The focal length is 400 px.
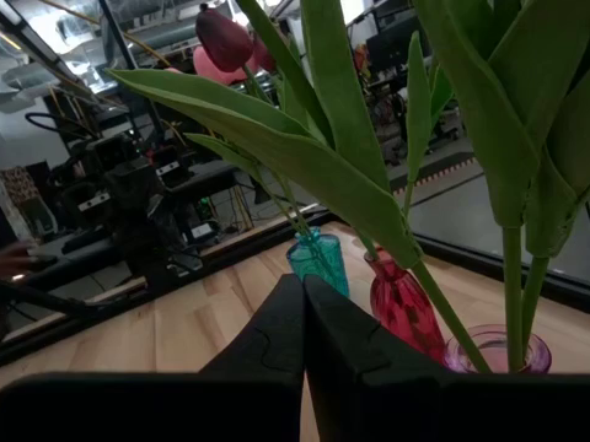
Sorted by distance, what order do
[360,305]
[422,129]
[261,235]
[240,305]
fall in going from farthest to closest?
[261,235], [240,305], [360,305], [422,129]

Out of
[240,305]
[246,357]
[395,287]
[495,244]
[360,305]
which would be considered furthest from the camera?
[495,244]

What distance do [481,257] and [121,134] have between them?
52.5cm

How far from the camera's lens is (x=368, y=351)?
66 millimetres

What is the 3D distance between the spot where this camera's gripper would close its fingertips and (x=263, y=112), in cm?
5.1

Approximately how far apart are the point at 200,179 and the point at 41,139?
4.974 meters

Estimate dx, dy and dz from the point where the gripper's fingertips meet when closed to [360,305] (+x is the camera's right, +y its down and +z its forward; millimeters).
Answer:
(76, 83, 380)

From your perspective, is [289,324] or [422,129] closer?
[289,324]

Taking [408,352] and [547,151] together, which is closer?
[408,352]

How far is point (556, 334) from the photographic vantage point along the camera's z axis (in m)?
0.349

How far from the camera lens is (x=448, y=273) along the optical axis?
0.496 m

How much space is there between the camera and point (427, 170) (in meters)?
3.952

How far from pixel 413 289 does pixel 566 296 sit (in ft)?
0.507

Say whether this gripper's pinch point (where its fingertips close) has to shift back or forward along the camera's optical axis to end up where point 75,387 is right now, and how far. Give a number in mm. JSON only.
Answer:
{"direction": "back", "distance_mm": 77}

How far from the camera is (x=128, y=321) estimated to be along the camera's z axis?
663mm

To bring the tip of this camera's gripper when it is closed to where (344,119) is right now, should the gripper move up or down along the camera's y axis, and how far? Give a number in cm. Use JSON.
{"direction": "up", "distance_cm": 5.2}

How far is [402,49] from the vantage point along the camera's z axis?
460.5 centimetres

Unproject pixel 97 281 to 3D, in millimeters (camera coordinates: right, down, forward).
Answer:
(-524, 162, 1019)

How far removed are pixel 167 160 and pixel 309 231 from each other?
293 millimetres

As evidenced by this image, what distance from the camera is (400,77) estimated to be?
4.722 meters

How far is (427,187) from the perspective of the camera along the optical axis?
3.498 m

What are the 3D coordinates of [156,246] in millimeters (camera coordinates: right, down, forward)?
(-255, 46, 717)

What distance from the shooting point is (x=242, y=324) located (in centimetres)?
53.1

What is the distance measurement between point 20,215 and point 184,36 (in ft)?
10.160

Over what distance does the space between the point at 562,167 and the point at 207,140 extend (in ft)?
1.238

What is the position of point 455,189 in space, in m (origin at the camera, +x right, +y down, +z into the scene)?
(1.247, -0.245, 3.218)

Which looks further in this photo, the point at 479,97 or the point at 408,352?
the point at 479,97
